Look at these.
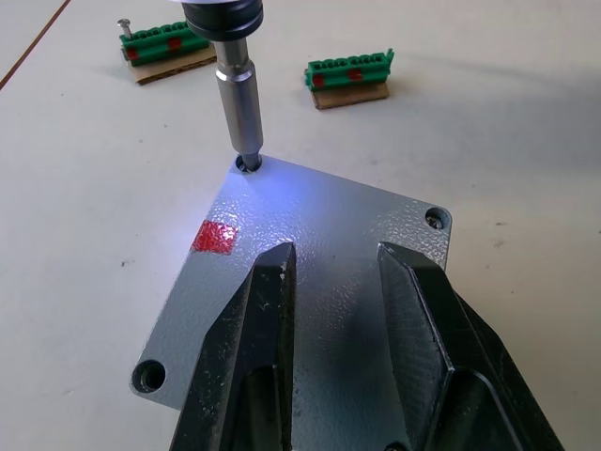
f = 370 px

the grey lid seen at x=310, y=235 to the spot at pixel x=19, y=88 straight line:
0.198 m
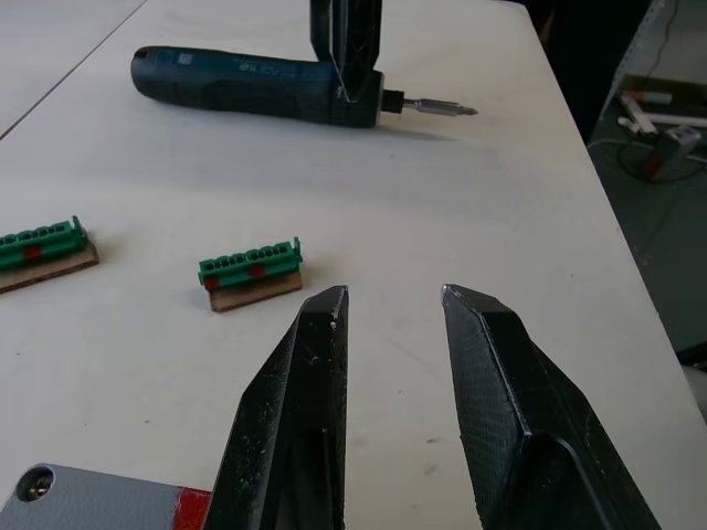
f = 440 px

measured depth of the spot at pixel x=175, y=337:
0.190 m
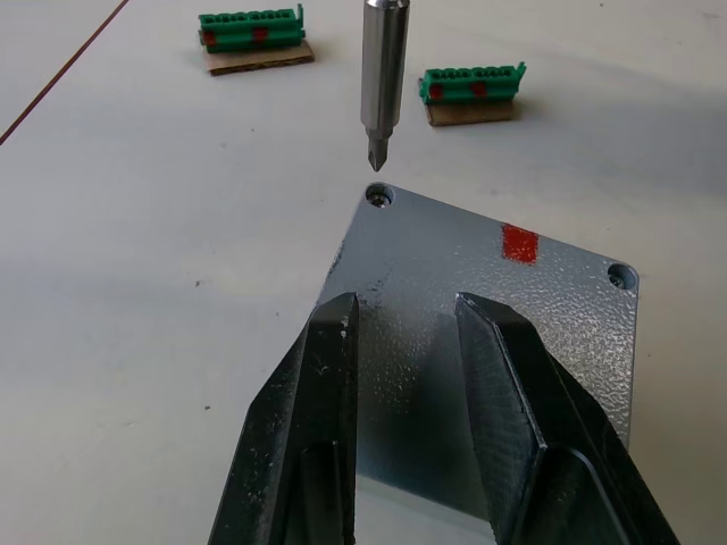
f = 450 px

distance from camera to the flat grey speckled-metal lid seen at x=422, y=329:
0.102 m
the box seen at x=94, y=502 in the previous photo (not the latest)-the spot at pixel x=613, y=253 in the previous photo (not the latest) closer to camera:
the box seen at x=94, y=502 in the previous photo (not the latest)
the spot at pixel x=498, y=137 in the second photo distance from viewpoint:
0.319 m
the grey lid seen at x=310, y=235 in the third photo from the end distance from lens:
0.108 m
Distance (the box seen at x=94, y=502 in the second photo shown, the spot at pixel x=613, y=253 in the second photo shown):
0.265 m
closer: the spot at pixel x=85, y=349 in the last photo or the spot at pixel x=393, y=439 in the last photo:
the spot at pixel x=393, y=439 in the last photo
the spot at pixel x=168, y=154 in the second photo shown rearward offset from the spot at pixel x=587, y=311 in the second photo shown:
0.054 m
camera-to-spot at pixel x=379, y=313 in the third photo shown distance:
0.103 m
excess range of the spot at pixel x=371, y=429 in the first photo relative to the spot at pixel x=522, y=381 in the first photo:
0.025 m
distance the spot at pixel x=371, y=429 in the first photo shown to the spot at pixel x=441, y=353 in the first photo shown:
0.036 m
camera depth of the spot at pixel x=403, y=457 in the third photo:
0.089 m
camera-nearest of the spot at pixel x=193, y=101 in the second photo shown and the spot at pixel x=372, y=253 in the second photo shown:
the spot at pixel x=372, y=253 in the second photo shown
